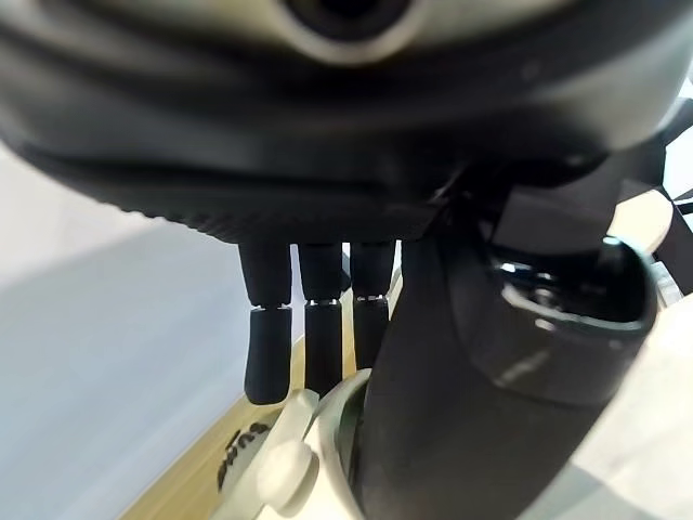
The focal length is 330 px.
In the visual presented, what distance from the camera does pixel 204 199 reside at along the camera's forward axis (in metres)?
0.06

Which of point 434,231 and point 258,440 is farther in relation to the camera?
point 258,440

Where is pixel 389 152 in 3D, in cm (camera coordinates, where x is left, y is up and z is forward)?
(-0.5, 2.0, 5.5)

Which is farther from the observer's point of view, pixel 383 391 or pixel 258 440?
pixel 258 440

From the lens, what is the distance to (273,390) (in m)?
0.14

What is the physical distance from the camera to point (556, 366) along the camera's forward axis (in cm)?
5.6

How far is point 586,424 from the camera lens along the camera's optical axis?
6.1cm

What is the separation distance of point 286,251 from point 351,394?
0.183 ft

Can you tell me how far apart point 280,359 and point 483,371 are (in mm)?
97

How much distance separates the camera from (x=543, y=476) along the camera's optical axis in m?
0.07

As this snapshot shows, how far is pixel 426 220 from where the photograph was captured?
0.07 meters

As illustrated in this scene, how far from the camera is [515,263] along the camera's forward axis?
0.205ft

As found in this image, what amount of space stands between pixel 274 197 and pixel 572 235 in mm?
56

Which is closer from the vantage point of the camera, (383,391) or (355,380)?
(383,391)

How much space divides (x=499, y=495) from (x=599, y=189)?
0.209 ft

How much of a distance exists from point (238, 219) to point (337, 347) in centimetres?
9.5

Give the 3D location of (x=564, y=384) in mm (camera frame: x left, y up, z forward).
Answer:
(-35, -19, 57)

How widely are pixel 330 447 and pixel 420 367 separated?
0.121ft

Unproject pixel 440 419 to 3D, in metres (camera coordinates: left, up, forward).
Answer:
(-0.016, -0.030, 0.069)

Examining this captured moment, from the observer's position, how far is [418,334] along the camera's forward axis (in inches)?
2.80

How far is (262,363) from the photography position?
0.13 m

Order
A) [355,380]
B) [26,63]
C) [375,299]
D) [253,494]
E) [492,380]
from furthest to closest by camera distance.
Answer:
[375,299] > [355,380] > [253,494] > [492,380] > [26,63]

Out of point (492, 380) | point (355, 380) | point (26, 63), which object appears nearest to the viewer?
point (26, 63)
